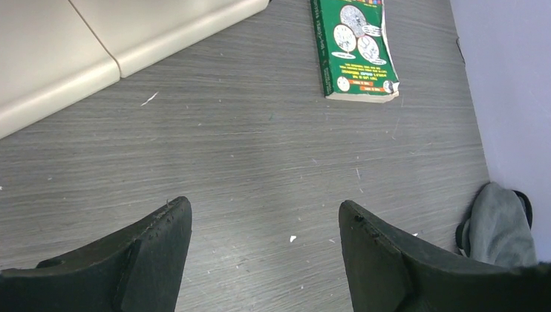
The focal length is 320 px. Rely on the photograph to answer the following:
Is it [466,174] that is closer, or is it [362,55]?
[362,55]

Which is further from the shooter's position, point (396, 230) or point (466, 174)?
point (466, 174)

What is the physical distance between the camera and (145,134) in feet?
1.131

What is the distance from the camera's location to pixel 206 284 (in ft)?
1.132

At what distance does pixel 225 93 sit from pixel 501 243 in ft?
1.829

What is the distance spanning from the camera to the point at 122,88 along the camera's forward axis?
13.50 inches

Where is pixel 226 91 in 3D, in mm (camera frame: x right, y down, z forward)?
(-62, -81, 406)

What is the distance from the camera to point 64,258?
7.6 centimetres

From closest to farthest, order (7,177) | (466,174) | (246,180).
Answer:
(7,177), (246,180), (466,174)

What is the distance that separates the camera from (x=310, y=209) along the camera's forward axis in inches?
17.06

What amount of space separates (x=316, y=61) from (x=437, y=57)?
324mm

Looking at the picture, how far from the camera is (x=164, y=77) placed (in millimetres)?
369

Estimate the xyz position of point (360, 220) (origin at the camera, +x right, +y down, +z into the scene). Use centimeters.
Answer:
(3.0, 2.3, 11.2)

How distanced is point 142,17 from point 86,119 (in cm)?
12.3

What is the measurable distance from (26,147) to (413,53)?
0.631 m

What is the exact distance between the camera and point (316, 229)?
433 millimetres

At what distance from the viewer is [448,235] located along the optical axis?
0.576 meters

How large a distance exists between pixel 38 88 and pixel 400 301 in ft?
1.084

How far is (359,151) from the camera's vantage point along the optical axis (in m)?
0.502

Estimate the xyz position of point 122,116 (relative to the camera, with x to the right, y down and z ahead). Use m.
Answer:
(-0.162, -0.042, 0.337)

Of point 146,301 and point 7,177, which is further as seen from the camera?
point 7,177

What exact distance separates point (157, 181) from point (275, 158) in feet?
0.497

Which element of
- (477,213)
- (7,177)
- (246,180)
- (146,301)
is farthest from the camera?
(477,213)
